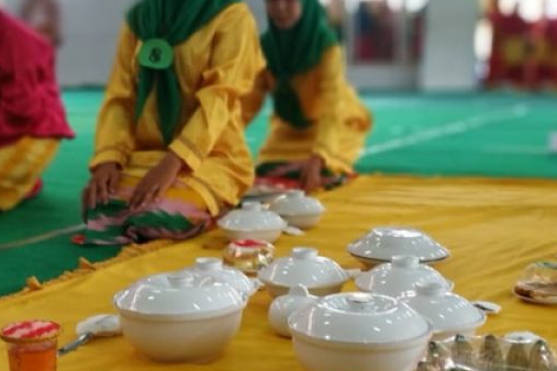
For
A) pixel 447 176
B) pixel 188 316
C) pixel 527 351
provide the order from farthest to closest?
1. pixel 447 176
2. pixel 188 316
3. pixel 527 351

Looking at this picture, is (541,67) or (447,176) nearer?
(447,176)

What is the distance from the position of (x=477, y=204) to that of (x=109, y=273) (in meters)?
1.53

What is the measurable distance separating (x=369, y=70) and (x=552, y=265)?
11.0 metres

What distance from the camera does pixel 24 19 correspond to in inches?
447

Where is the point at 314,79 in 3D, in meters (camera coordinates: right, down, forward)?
(0.15, -0.43, 3.81)

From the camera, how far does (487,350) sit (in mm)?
1235

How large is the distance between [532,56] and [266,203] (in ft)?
32.3

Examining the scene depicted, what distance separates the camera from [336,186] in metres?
3.76

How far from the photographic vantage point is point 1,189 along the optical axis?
3.41m

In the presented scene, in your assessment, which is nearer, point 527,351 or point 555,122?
point 527,351

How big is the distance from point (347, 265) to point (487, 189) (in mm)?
1461

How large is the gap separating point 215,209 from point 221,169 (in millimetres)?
156

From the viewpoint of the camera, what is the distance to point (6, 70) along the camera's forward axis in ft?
11.1

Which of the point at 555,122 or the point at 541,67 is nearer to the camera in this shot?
the point at 555,122

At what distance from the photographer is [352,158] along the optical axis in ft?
13.0

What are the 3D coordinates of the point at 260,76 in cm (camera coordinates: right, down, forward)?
(-7, -45, 382)

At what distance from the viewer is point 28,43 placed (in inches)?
136

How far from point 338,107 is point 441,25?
896cm

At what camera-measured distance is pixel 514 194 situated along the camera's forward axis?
3.58 m

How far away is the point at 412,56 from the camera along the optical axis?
42.1 feet

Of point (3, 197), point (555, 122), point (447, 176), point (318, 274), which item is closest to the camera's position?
point (318, 274)

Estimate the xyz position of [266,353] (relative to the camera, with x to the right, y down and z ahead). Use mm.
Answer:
(-22, 312, 1698)
